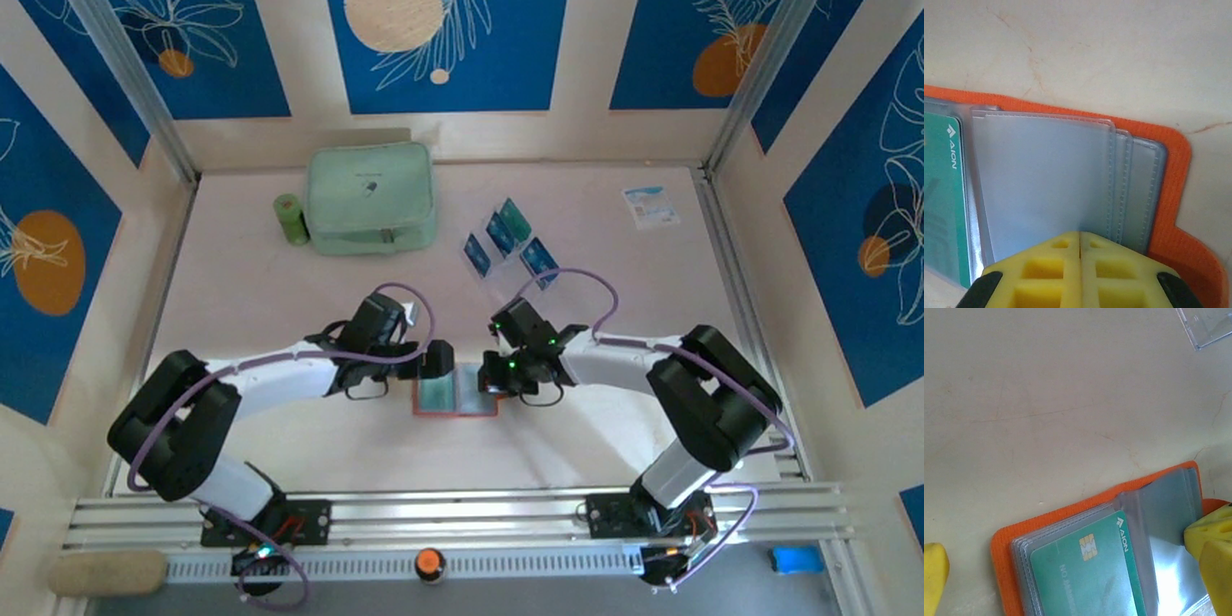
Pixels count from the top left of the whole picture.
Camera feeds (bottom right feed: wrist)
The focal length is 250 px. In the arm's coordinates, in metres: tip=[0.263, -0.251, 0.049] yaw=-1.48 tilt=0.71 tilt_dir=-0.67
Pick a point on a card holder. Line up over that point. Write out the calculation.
Card holder: pixel (1056, 523)
Spot straight below the gripper: (1050, 543)
Offset right in the image: about 0.008 m
Offset up in the image: about 0.006 m
Image right, in the arm's axes = (cos(yaw), sin(yaw)) = (cos(-1.48), sin(-1.48)) = (0.091, -0.996)
Image up, in the arm's axes = (-sin(yaw), cos(yaw)) = (0.996, 0.091)
Move = offset right * image right + offset up * image up = 0.008 * (0.091, -0.996) + 0.006 * (0.996, 0.091) = (0.007, -0.007) m
New position = tip + move = (0.263, -0.251) + (0.007, -0.007) = (0.270, -0.258) m
Length of the move = sqrt(0.007^2 + (-0.007)^2) = 0.010 m
Lined up before moving (within 0.02 m)? 0.010 < 0.02, so yes
